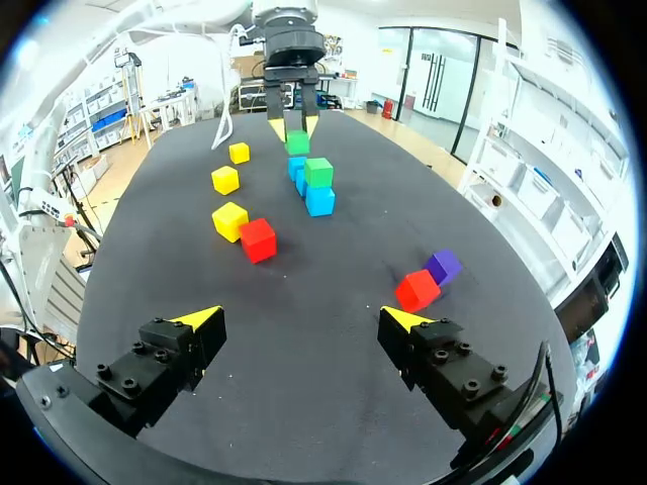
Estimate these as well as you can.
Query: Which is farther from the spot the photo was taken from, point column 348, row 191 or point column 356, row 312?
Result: point column 348, row 191
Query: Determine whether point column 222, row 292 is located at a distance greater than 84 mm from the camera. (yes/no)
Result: yes
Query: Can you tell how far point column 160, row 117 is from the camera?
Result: 2310 mm
